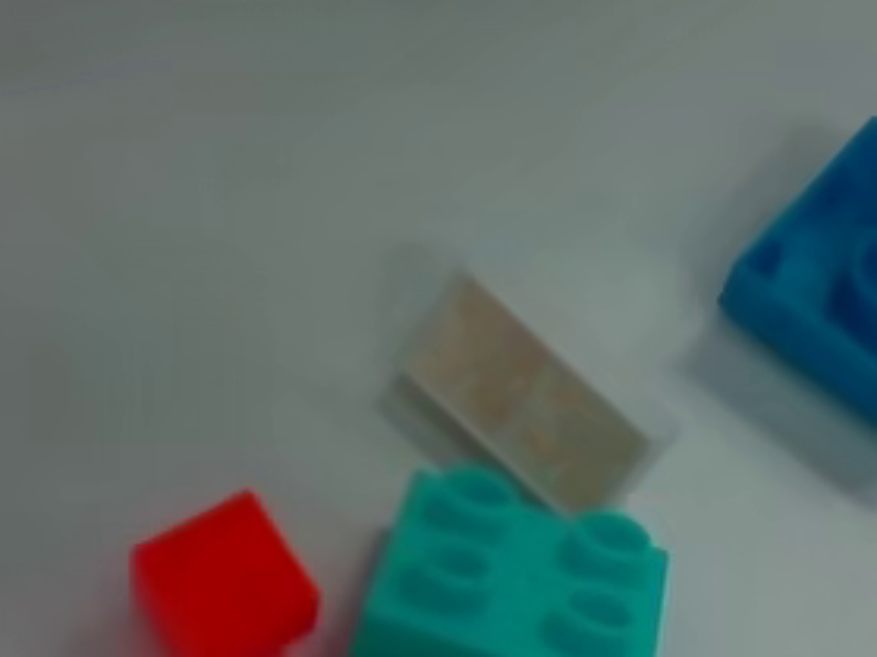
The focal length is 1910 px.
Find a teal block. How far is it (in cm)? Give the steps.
Pixel: (510, 611)
Edge pixels: (382, 561), (654, 652)
Apparent size = sqrt((654 - 382)^2 + (652 - 561)^2) = 287 px
True size: about 3.0 cm
Distance = focal length * true size / apparent size = 1910 * 3.0 / 287 = 20.0 cm
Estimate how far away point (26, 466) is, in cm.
22.6
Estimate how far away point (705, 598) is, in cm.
22.7
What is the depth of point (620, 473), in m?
0.222
